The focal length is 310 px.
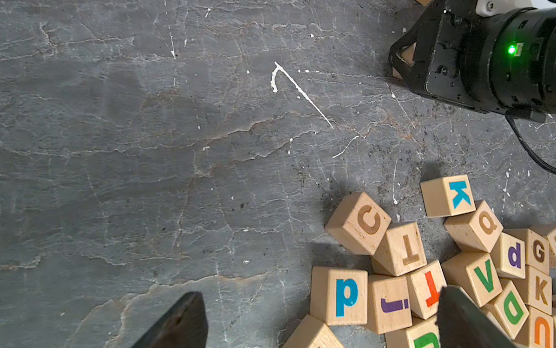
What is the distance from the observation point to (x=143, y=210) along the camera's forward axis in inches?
8.21

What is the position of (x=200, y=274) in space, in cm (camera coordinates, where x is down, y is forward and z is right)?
(5.7, 21.1, -4.6)

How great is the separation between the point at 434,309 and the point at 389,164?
4.26 inches

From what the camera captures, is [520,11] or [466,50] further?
[466,50]

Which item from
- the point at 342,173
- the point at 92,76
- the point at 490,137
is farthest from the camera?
the point at 490,137

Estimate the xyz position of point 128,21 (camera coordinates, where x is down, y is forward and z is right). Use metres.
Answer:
(-0.100, 0.224, -0.102)

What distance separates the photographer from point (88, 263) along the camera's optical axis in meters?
0.197

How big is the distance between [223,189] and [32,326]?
112mm

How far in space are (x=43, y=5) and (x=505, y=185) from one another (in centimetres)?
41.7

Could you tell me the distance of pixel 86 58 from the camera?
0.213 m

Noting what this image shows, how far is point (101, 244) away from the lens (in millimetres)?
200

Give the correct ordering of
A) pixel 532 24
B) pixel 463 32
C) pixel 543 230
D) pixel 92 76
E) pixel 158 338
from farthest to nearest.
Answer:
pixel 543 230 → pixel 92 76 → pixel 463 32 → pixel 532 24 → pixel 158 338

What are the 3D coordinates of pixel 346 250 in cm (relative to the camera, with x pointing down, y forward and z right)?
(5.3, 24.1, 5.4)

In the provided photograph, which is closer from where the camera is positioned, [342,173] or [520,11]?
[520,11]

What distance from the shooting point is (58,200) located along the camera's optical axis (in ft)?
0.648

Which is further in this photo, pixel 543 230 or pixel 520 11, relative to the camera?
pixel 543 230

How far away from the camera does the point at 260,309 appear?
0.217 m

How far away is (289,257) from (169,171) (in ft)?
0.319

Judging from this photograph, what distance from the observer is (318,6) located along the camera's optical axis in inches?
10.76

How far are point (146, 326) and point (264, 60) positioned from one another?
0.183 meters

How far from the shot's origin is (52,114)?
20.3 centimetres

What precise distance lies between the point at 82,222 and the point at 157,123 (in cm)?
6.7

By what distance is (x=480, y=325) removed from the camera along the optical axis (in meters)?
0.071
